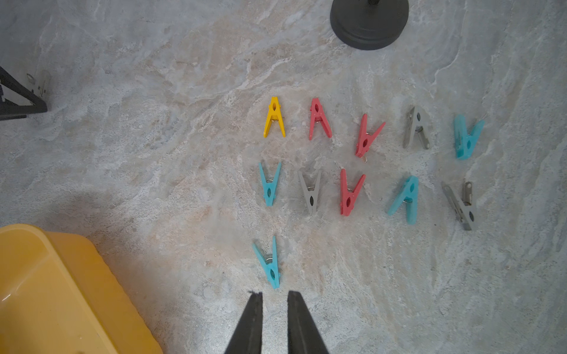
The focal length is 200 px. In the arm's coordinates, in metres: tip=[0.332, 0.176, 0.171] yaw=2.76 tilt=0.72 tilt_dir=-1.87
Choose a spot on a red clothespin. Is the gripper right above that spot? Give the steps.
Red clothespin: pixel (365, 138)
Where the gripper would land: (285, 264)
Gap right in the picture ≈ 0.106 m
Gap up in the picture ≈ 0.149 m
Picture right, in the arm's axes = (cos(yaw), sin(yaw)) = (cos(2.76), sin(2.76)) = (-0.928, 0.372)
Picture up, in the arm's axes = (-sin(yaw), cos(yaw)) = (-0.372, -0.928)
Move = gap right · picture right + gap up · picture up = 0.106 · (-0.928, 0.372) + 0.149 · (-0.372, -0.928) = (-0.154, -0.099) m
Goal = tip + move = (0.332, 0.176) + (-0.154, -0.099) = (0.178, 0.077) m
Distance to move = √((-0.154)² + (-0.099)²) = 0.183 m
Lined up (within 0.02 m)? 0.183 ≥ 0.02, so no
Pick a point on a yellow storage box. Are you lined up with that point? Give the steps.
Yellow storage box: pixel (68, 310)
Where the gripper would land: (285, 264)
Gap right in the picture ≈ -0.276 m
Gap up in the picture ≈ -0.055 m
Picture right, in the arm's axes = (cos(yaw), sin(yaw)) = (cos(2.76), sin(2.76)) = (-0.928, 0.372)
Picture up, in the arm's axes = (-sin(yaw), cos(yaw)) = (-0.372, -0.928)
Move = gap right · picture right + gap up · picture up = -0.276 · (-0.928, 0.372) + (-0.055) · (-0.372, -0.928) = (0.277, -0.052) m
Goal = tip + move = (0.332, 0.176) + (0.277, -0.052) = (0.609, 0.124) m
Distance to move = √(0.277² + (-0.052)²) = 0.282 m
Lined up (within 0.02 m)? 0.282 ≥ 0.02, so no
